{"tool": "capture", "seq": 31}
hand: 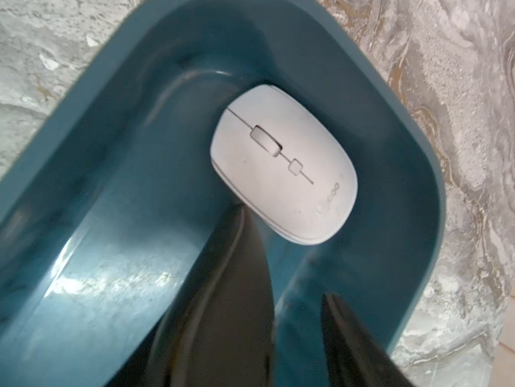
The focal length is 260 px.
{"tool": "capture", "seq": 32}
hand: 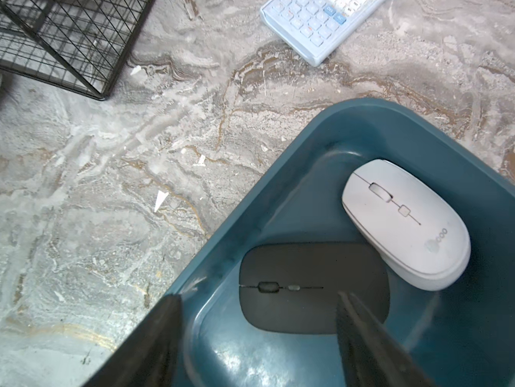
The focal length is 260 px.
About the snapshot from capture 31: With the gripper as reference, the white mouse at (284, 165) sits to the right.
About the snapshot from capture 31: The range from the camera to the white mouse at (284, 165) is 14 centimeters.
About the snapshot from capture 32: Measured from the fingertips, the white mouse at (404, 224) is 14 centimeters away.
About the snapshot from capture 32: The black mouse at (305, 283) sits 10 centimeters from the gripper's fingertips.
